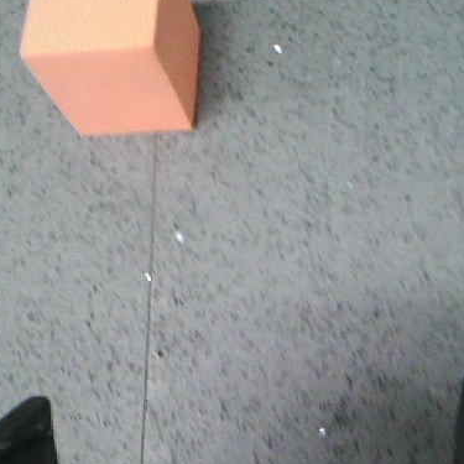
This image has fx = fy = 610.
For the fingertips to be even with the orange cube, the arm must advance 0.174 metres.
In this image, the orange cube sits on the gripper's left.
